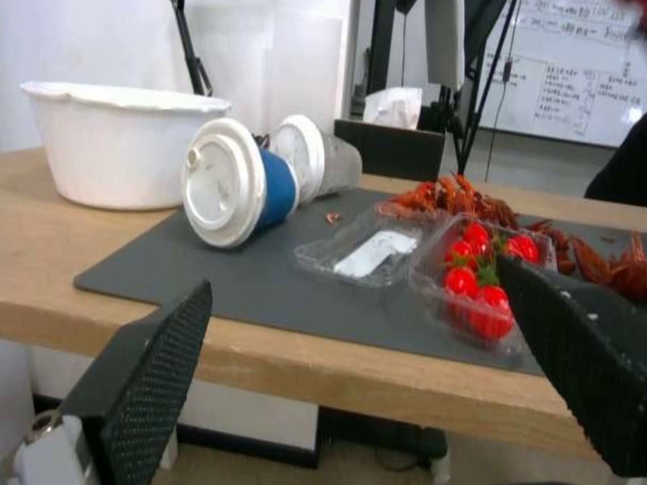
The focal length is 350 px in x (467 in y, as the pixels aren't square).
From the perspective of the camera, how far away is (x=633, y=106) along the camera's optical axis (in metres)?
2.298

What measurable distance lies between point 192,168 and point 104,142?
0.360 ft

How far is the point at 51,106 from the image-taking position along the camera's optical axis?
1.116 feet

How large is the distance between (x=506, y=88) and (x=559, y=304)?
104.75 inches

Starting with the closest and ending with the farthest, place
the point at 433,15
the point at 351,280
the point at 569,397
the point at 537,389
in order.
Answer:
1. the point at 569,397
2. the point at 537,389
3. the point at 351,280
4. the point at 433,15

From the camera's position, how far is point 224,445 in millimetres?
1118

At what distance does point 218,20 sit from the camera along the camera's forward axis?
0.794 meters

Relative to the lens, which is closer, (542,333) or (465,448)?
(542,333)

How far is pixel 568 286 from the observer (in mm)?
90

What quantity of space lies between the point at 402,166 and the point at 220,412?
0.814 m

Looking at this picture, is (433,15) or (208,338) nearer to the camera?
(208,338)

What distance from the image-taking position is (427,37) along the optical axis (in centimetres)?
150.5

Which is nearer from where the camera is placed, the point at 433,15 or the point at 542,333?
the point at 542,333

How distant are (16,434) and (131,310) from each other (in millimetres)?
1217

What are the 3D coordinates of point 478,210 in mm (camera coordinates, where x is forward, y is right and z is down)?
(471, 213, -33)

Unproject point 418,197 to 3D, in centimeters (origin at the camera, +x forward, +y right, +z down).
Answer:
(46.7, 12.8, -4.5)

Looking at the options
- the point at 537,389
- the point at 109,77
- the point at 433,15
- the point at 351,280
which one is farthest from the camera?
the point at 433,15

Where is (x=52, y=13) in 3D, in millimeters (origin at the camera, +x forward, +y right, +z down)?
(822, -653, -416)

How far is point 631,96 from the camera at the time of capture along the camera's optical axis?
2.284 m

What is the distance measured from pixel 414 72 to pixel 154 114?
2.319m

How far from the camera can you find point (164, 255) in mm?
304

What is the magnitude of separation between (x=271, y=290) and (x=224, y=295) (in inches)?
1.47

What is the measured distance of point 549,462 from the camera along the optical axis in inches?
47.86
